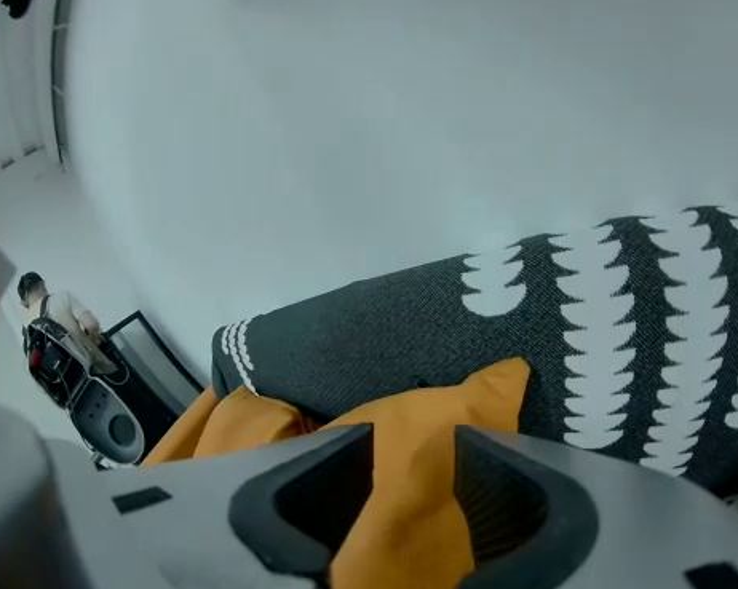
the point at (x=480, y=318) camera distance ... 15.1 cm
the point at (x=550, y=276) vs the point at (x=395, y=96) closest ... the point at (x=550, y=276)
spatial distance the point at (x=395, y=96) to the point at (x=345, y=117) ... 5.1 cm
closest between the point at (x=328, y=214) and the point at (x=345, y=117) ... the point at (x=345, y=117)
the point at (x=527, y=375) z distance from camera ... 13.3 cm
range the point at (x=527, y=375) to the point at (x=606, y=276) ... 8.1 cm
